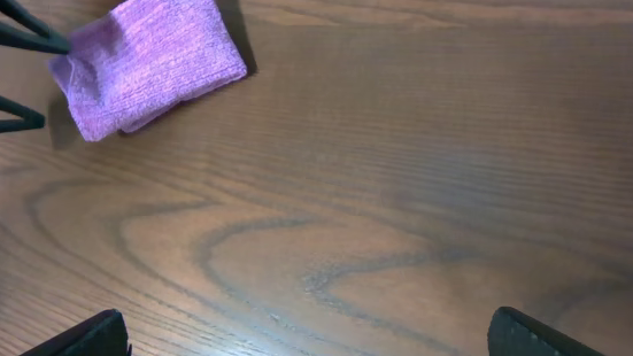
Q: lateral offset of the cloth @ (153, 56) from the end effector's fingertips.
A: left by 5.2 inches
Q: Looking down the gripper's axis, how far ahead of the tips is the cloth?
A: about 10.7 inches
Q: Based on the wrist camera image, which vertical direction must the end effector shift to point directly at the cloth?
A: up
